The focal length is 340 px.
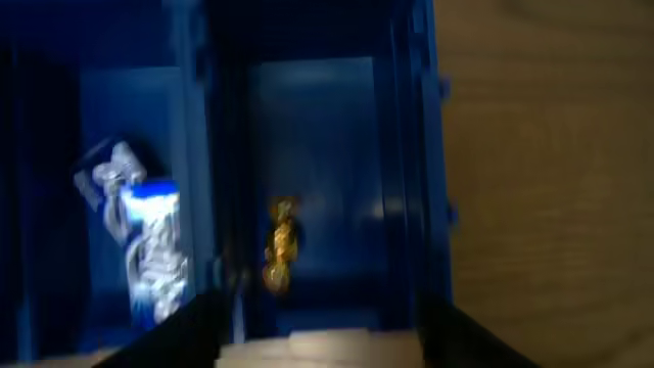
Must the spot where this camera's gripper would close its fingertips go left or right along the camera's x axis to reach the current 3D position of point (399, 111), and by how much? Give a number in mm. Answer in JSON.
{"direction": "right", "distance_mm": 36}

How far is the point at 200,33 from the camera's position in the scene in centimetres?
12.9

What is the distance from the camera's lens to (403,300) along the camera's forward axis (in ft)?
0.570

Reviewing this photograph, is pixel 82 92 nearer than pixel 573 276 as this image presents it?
Yes

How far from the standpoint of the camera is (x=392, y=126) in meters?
0.176

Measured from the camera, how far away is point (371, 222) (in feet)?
0.677

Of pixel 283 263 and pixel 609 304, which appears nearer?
pixel 283 263

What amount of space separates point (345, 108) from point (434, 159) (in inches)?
3.60

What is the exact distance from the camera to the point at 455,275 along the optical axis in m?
0.215

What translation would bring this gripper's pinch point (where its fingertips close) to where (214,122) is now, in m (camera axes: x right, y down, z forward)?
(-0.045, -0.057, 0.036)

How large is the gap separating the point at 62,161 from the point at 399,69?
0.600 feet

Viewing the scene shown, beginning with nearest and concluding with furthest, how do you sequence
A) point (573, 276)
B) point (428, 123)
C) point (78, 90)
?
1. point (428, 123)
2. point (78, 90)
3. point (573, 276)

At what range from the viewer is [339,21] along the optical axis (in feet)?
0.537

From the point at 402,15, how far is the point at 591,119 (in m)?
0.170

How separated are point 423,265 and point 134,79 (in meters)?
0.195

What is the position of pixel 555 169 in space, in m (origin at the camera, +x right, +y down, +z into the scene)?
(0.154, -0.012, 0.223)

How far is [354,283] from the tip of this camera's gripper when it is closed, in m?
0.110

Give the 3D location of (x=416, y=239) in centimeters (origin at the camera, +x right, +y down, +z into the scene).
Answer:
(4.0, 2.3, 14.7)

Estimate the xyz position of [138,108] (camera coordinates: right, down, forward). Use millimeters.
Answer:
(-113, -47, 201)

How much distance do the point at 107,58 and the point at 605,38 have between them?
32.0cm

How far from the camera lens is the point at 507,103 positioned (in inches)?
8.75

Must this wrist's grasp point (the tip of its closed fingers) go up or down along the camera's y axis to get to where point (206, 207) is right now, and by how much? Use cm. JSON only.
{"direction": "up", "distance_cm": 2.3}

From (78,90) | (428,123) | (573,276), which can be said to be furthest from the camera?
(573,276)

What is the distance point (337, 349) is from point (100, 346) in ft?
0.419

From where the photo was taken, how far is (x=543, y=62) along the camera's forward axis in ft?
0.738

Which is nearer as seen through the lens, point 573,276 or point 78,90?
point 78,90

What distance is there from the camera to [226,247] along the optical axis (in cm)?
13.9
